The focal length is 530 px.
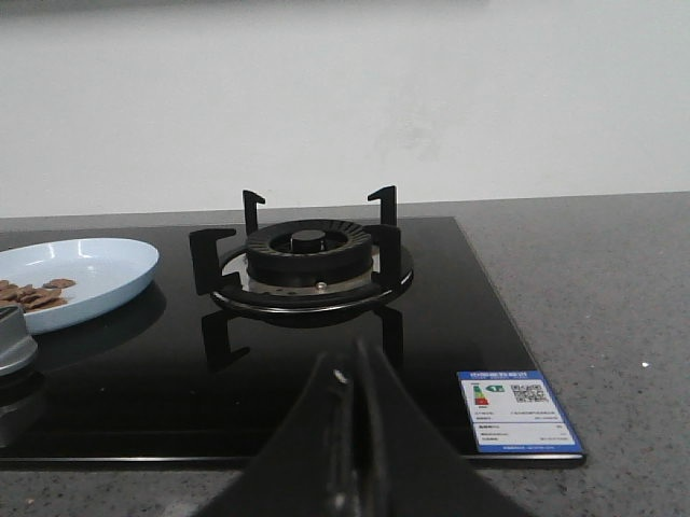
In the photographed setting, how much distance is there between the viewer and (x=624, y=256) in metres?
0.491

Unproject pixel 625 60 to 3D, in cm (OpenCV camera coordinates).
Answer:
(35.0, -22.8, 66.0)

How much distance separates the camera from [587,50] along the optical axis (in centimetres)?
65.8

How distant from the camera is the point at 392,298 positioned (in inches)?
15.75

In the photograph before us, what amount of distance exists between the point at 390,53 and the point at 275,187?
0.233 metres

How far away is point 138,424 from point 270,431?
2.73 inches

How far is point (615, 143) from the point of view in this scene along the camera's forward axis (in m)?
0.697

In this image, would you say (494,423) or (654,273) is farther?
(654,273)

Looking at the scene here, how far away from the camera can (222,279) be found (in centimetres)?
41.0

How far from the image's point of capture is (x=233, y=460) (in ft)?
0.808

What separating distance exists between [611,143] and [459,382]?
540 mm

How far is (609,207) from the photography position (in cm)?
65.1

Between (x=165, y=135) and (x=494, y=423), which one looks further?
(x=165, y=135)

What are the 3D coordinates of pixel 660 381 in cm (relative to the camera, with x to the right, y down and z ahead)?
(17.6, 7.5, 29.6)

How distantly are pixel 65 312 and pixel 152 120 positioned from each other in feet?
1.341

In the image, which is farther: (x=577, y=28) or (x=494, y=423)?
(x=577, y=28)

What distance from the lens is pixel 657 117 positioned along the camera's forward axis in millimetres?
683
